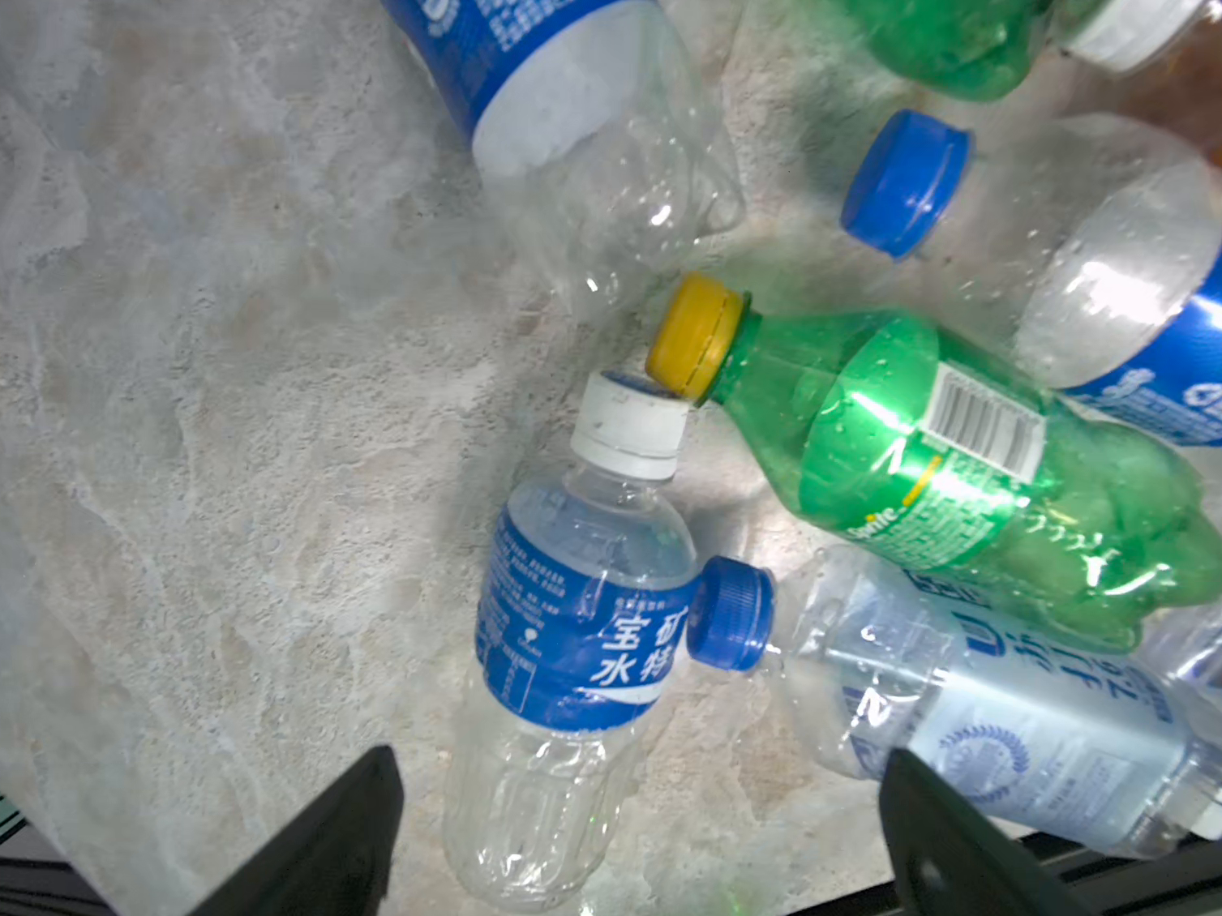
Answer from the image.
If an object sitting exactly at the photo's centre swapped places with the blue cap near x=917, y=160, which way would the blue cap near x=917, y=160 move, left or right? left
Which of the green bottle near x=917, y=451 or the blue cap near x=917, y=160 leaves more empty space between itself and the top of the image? the green bottle
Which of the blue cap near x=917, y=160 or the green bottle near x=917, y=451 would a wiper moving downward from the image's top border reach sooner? the blue cap
